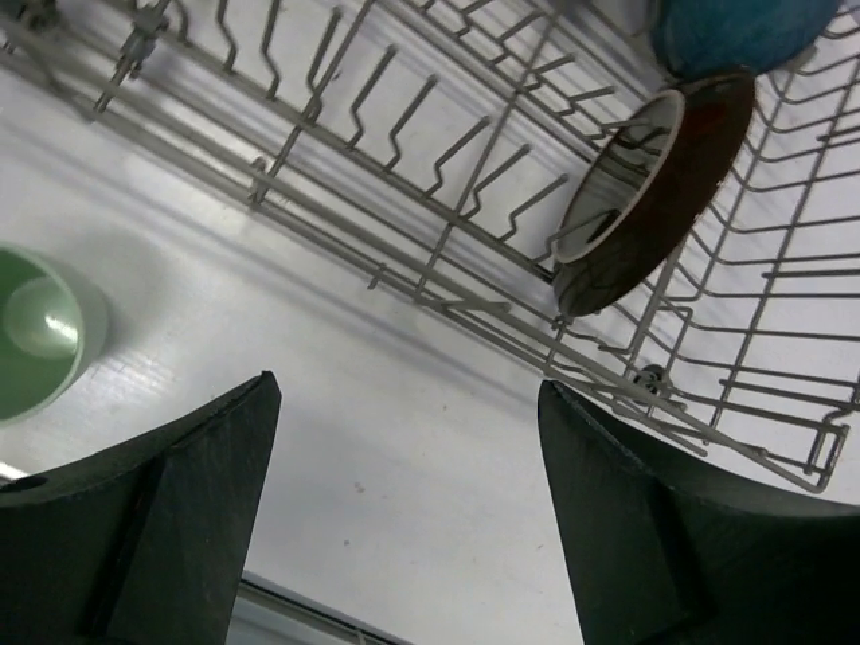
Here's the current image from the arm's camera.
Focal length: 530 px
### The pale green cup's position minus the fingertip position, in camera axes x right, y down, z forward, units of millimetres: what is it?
(-222, -12, 151)

